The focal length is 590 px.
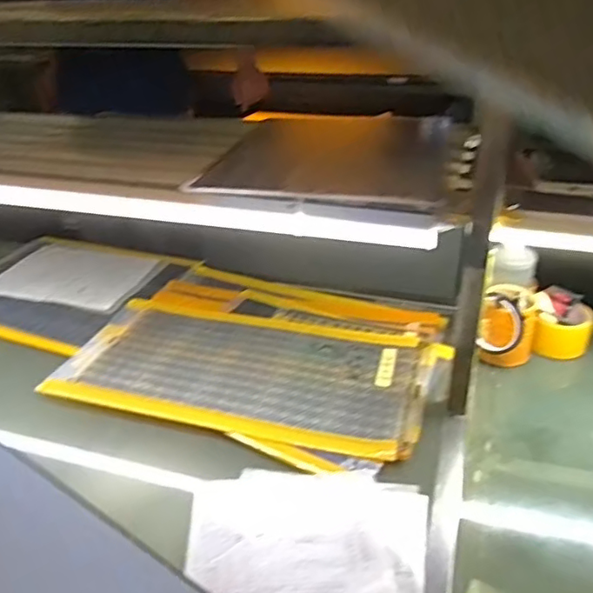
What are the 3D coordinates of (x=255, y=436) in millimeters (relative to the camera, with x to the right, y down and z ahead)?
(-56, 188, 792)

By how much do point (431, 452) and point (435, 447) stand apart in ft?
0.033

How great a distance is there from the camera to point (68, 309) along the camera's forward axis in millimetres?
1095

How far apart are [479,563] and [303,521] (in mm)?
196

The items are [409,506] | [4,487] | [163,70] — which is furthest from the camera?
[163,70]

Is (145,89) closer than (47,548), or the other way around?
(47,548)

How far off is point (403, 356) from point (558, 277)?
288mm

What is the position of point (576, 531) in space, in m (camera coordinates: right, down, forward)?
(0.489, 0.410, 1.028)

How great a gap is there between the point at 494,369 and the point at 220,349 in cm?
43.9

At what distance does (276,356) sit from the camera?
0.936 meters

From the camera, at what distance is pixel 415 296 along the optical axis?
1.120 meters

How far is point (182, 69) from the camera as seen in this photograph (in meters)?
1.795

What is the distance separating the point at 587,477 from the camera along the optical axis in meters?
0.735

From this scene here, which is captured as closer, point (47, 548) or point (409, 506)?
point (409, 506)

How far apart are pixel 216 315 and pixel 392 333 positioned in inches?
12.27

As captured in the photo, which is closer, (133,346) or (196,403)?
(196,403)

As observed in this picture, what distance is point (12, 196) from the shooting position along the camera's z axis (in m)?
0.965

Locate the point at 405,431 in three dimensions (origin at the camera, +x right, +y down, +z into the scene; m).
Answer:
(0.146, 0.181, 0.789)

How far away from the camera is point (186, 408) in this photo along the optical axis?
835mm

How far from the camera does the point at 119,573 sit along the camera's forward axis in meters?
0.874

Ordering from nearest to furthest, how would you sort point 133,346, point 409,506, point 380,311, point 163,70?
point 409,506, point 133,346, point 380,311, point 163,70

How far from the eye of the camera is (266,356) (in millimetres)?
940

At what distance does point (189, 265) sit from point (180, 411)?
45.8 centimetres
